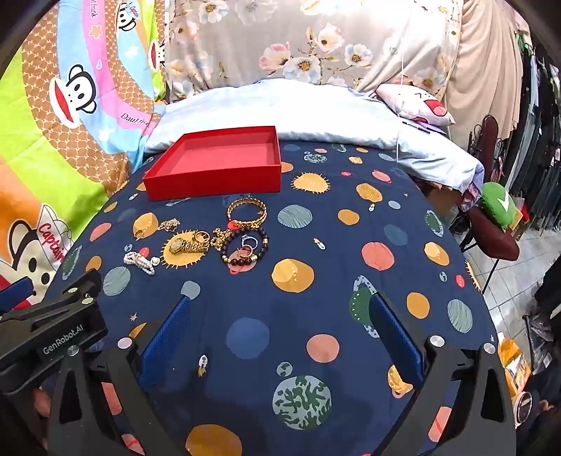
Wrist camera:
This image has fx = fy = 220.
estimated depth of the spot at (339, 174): 40.7 cm
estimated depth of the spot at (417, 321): 19.2 cm
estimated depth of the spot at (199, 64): 87.8 cm
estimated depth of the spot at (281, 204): 33.0 cm
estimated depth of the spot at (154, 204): 33.4 cm
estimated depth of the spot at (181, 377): 15.2 cm
